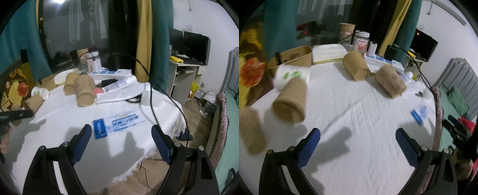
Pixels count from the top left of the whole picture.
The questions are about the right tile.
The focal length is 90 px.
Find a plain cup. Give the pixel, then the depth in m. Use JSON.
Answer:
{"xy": [356, 67], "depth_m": 0.257}

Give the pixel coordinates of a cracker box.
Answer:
(249, 72)

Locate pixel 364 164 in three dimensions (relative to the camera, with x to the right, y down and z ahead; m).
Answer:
(0.014, 0.119, 0.148)

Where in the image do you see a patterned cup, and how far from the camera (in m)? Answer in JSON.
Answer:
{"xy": [391, 82], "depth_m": 0.239}

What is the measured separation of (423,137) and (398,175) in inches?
5.39

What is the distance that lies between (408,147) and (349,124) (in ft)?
0.454

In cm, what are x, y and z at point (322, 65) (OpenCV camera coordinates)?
(-12.9, -13.5, 30.4)

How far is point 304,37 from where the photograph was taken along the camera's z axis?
502mm

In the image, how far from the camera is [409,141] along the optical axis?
75 mm

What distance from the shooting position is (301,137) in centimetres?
15.2

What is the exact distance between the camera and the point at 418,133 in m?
0.212

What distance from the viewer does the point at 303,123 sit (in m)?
0.172

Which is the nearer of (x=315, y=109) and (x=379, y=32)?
(x=315, y=109)

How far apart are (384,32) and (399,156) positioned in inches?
33.71

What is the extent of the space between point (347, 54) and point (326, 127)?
227mm

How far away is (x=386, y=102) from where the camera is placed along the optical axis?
10.10 inches

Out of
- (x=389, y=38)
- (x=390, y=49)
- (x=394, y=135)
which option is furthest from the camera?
(x=389, y=38)

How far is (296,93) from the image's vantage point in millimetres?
143

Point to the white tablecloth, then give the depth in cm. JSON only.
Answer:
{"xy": [361, 120], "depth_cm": 20.7}

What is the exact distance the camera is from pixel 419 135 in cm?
20.8

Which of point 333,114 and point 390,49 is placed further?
point 390,49
